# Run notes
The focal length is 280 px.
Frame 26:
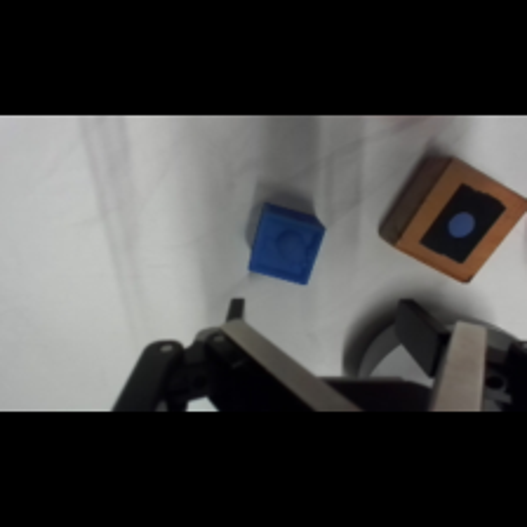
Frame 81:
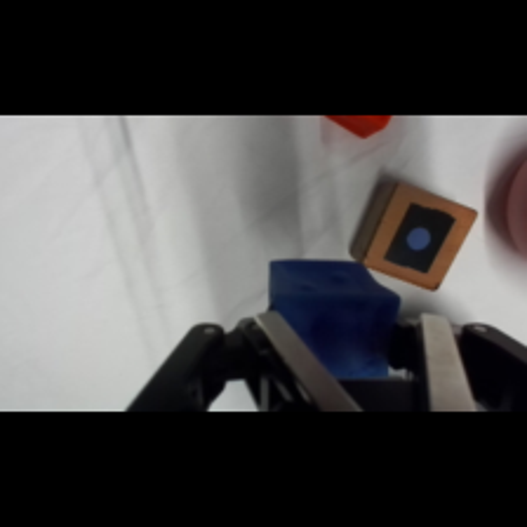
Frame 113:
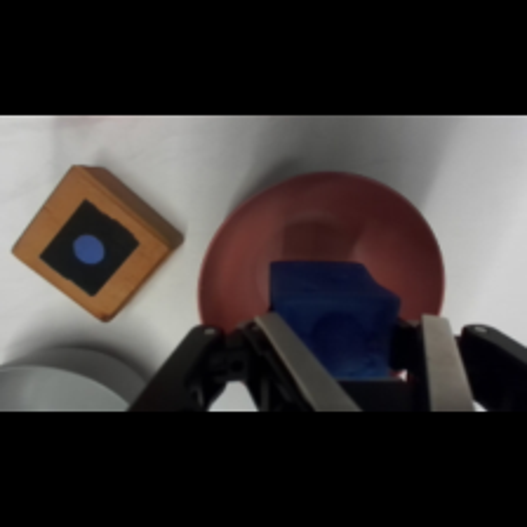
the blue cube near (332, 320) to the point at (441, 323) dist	40 mm
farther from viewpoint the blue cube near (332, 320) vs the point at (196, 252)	the point at (196, 252)
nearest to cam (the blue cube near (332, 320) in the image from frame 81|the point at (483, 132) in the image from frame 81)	the blue cube near (332, 320) in the image from frame 81
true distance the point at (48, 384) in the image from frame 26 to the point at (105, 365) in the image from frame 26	82 mm
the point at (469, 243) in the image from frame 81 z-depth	318 mm
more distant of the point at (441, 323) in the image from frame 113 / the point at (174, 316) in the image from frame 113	the point at (174, 316) in the image from frame 113
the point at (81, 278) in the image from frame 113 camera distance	216 mm
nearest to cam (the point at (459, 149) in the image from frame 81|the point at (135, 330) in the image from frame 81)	the point at (459, 149) in the image from frame 81
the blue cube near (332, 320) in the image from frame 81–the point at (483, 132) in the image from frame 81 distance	304 mm
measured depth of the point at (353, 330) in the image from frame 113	124 mm
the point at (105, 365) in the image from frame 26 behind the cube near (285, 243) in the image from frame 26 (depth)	104 mm
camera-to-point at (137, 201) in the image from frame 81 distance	309 mm
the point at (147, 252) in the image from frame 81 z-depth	322 mm
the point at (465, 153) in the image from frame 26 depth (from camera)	267 mm
